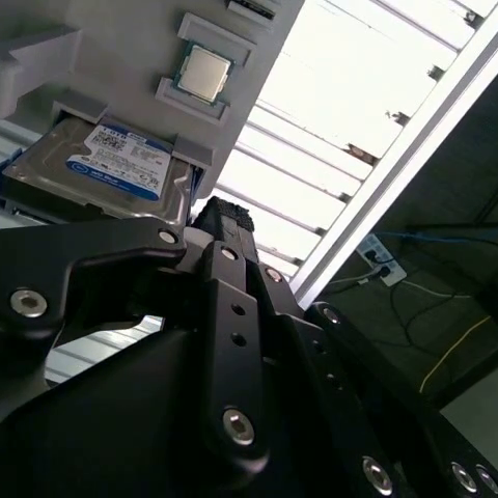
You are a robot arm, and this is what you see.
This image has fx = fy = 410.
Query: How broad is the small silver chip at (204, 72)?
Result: Just about 3.3 centimetres.
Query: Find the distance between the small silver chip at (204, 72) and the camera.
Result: It's 30.5 centimetres away.
